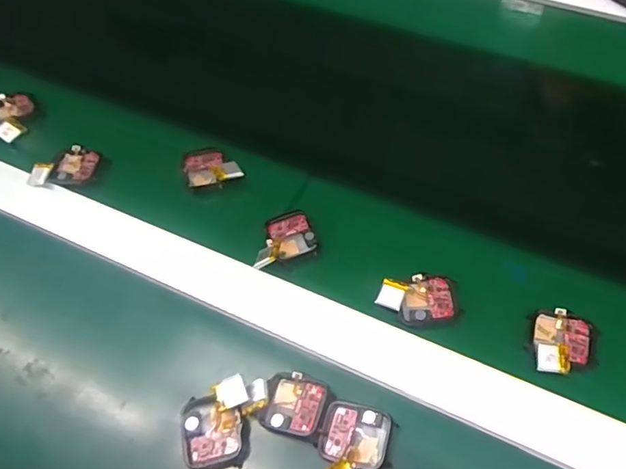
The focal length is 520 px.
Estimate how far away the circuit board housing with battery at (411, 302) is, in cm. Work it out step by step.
Edges: (374, 303), (454, 291)
True size: about 5.9 cm
Size in the image = sqrt((454 - 374)^2 + (303 - 291)^2) = 81 px
Depth = focal length * true size / size in the image = 520 * 5.9 / 81 = 37.9 cm
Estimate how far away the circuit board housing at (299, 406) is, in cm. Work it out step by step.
Edges: (267, 381), (330, 401)
True size: about 4.3 cm
Size in the image = sqrt((330 - 267)^2 + (401 - 381)^2) = 66 px
Depth = focal length * true size / size in the image = 520 * 4.3 / 66 = 33.9 cm
